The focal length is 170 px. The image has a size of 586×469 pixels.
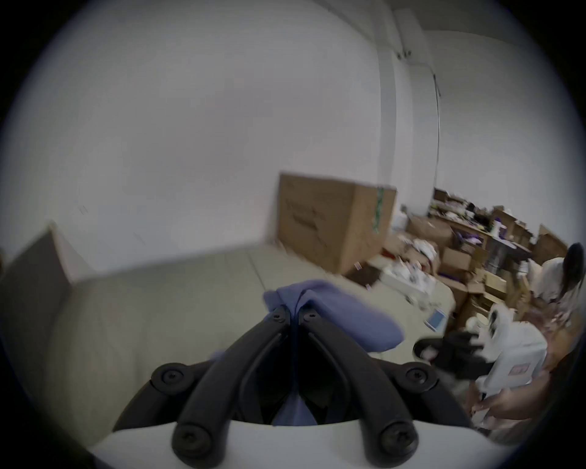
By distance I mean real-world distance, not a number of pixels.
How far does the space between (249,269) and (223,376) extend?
85.8cm

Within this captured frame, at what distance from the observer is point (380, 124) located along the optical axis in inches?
69.22

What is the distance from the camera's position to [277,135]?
1032mm

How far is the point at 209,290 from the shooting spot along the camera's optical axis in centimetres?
67.1

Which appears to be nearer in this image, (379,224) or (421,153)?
(379,224)

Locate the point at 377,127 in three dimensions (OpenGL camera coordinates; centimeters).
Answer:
(103.8, 133.1, -171.8)

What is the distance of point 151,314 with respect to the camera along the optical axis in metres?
0.468

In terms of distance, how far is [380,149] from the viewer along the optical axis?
1872 mm

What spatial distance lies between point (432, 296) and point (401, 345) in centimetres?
41.9

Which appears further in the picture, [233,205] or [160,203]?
[233,205]

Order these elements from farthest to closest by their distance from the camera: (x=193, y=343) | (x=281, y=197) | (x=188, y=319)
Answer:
(x=281, y=197)
(x=188, y=319)
(x=193, y=343)

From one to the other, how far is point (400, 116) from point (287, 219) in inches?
84.23

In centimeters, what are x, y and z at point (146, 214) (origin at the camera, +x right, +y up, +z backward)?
(-77.8, 11.1, -69.9)

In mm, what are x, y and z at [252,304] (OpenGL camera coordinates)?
(-156, -269, -630)

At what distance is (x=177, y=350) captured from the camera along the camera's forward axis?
0.372m

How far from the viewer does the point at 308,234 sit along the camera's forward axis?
1008mm

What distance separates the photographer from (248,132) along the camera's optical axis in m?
0.912

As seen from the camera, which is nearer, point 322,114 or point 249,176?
point 249,176

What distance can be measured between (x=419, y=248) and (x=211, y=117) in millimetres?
1725

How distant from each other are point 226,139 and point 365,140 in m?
1.513

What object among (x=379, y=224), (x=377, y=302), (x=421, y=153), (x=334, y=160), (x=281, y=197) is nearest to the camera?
(x=377, y=302)

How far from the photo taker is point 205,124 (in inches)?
29.22

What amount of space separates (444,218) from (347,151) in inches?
59.77
